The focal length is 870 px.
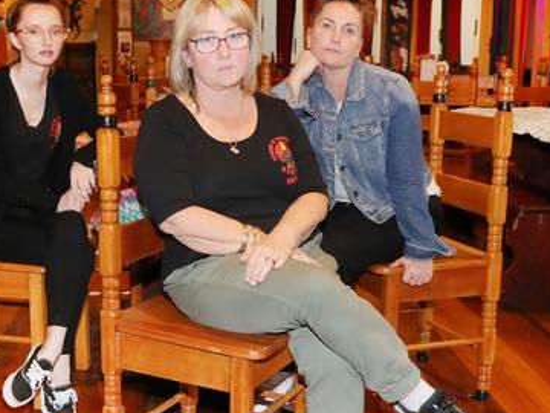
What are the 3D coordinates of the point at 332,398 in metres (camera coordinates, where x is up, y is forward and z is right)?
(-0.43, 1.98, 0.13)

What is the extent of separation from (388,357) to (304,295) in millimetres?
229

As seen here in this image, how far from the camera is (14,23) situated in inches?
107

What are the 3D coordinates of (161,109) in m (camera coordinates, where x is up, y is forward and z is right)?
(0.24, 2.08, -0.28)

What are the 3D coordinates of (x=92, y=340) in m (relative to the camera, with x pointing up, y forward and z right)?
(-0.53, 3.42, -0.73)

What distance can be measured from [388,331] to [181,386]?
82cm

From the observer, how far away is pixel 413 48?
11.0 meters

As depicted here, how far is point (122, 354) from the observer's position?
6.94 feet

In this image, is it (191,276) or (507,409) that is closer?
(191,276)

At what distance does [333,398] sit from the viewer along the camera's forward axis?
198 centimetres

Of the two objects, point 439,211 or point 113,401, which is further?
point 439,211

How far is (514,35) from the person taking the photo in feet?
30.2

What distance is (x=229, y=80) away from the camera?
210 cm

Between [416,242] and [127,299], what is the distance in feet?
4.94

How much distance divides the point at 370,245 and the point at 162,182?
2.80ft

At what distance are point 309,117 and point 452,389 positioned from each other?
1.07 m

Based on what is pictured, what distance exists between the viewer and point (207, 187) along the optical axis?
6.77 feet

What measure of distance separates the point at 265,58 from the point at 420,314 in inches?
55.0

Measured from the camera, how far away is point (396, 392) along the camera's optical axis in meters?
2.00

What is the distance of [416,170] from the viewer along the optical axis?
8.70 feet

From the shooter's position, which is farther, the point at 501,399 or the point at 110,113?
the point at 501,399
